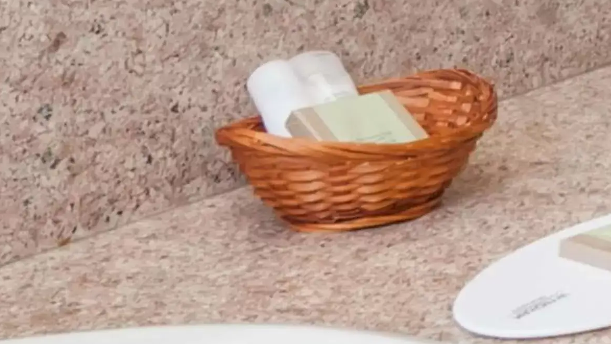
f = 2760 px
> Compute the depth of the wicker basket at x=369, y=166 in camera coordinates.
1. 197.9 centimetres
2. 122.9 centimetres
2.
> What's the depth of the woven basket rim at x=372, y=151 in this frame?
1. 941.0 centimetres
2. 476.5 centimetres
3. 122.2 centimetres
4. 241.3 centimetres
3.
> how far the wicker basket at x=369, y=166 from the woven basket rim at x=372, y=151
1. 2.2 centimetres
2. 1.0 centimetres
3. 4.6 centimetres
2.
